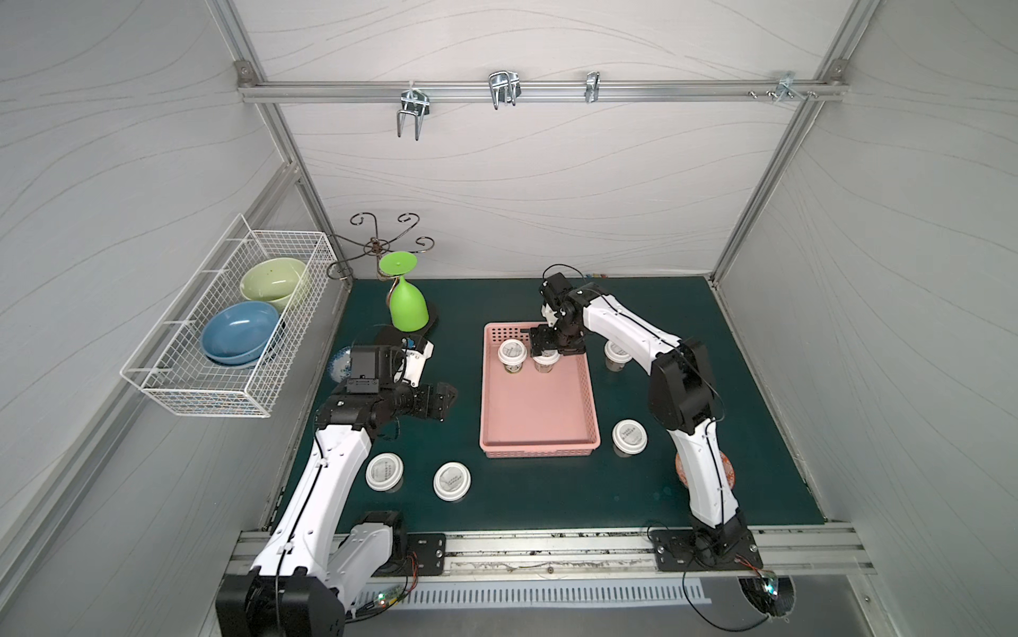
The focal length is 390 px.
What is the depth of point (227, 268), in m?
0.705
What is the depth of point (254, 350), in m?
0.598
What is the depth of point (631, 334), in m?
0.643
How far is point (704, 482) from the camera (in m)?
0.629
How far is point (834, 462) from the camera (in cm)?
82.6
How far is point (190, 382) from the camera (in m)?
0.627
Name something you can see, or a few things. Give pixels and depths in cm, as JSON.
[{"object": "white vent strip", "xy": [478, 592], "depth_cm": 71.3}, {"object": "green plastic goblet", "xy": [408, 309], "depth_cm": 85.4}, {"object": "dark cup holder stand", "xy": [375, 246], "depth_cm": 85.1}, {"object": "cable bundle left base", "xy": [394, 592], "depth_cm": 70.0}]
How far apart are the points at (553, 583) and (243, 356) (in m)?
0.666
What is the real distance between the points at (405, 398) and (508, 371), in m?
0.372
